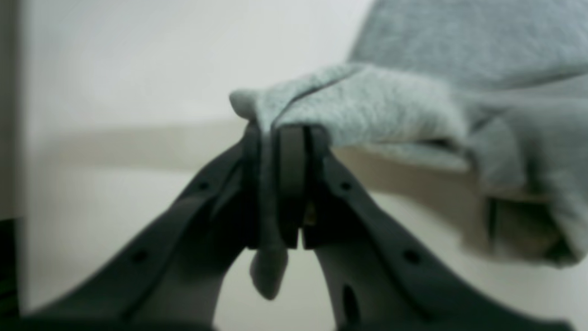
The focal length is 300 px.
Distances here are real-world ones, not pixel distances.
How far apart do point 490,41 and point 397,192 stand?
0.438 ft

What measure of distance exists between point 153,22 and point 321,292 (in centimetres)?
27.5

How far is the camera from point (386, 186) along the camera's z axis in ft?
0.791

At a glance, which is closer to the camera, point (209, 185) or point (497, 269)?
point (209, 185)

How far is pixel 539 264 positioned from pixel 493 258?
0.033 metres

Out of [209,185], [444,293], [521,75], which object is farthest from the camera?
[521,75]

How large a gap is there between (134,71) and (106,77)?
27 mm

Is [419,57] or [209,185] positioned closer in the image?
[209,185]

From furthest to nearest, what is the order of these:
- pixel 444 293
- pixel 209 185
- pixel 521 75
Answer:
1. pixel 521 75
2. pixel 209 185
3. pixel 444 293

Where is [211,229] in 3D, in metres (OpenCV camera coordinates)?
(-0.022, 0.017, 0.079)

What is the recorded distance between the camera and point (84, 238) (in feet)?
0.871

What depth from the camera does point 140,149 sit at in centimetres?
26.2

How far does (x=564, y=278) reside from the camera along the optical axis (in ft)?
0.738

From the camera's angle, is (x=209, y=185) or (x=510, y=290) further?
(x=510, y=290)

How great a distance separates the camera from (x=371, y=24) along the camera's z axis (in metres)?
0.245

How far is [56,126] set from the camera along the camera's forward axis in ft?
0.866

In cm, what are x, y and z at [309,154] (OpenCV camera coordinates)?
(0.5, -0.4, 9.9)

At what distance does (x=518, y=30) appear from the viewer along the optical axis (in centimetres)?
22.9

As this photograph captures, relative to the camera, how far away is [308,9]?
252 millimetres

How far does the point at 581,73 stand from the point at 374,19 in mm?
145

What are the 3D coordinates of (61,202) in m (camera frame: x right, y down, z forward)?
(-0.211, 0.034, 0.266)

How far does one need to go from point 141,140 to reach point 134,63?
70 millimetres

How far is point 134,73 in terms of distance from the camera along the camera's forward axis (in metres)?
0.262
